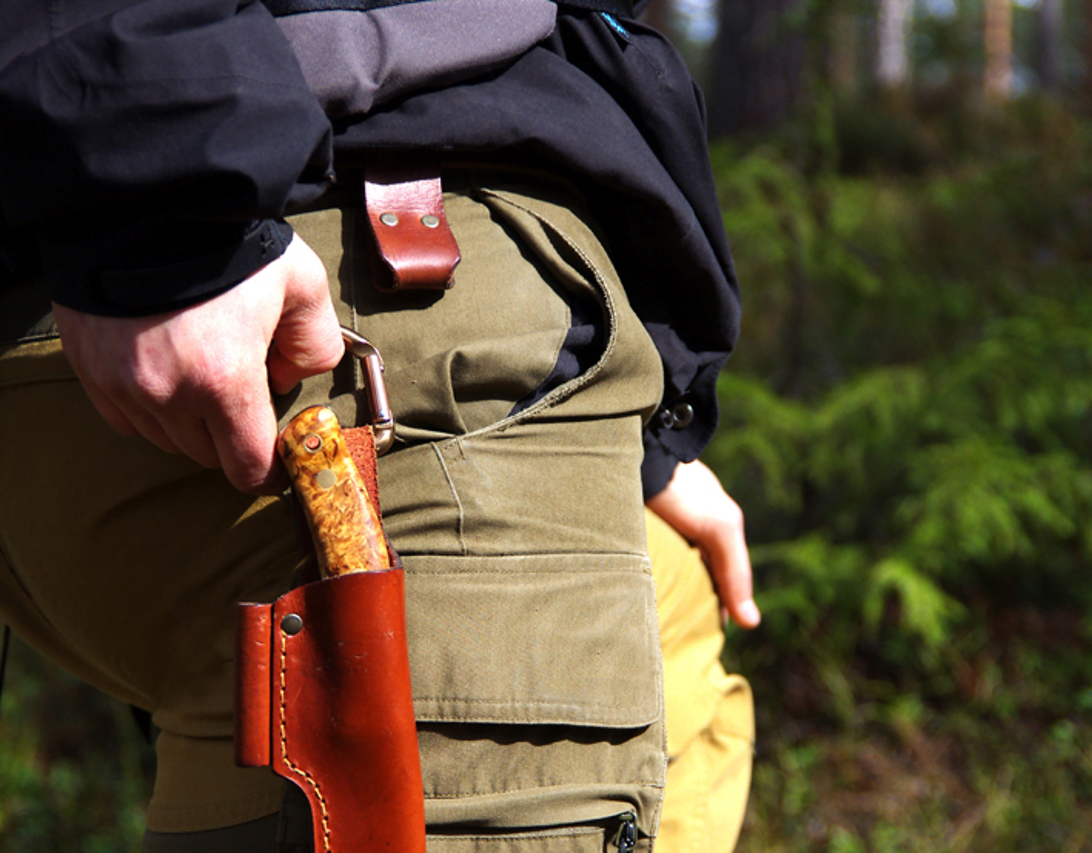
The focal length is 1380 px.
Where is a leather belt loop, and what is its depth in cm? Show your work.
Pixel: (410, 225)
Endpoints: (390, 159), (427, 288)
Size in pixels = √((427 − 390)² + (288 − 159)²) = 134 px
Real size ≈ 6.5 cm
Depth = focal length × real size / size in pixels = 1380 × 6.5 / 134 = 66.9 cm
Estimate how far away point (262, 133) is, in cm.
57.0
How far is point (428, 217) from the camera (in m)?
0.670
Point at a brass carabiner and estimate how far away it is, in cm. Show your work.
Pixel: (373, 388)
Endpoints: (351, 330), (390, 448)
Size in pixels = √((390 − 351)² + (448 − 330)²) = 124 px
Real size ≈ 5.8 cm
Depth = focal length × real size / size in pixels = 1380 × 5.8 / 124 = 64.5 cm
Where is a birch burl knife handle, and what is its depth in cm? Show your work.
Pixel: (333, 495)
Endpoints: (299, 413), (362, 570)
Size in pixels = √((362 − 299)² + (570 − 413)²) = 169 px
Real size ≈ 7.7 cm
Depth = focal length × real size / size in pixels = 1380 × 7.7 / 169 = 62.9 cm
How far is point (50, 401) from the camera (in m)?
0.668
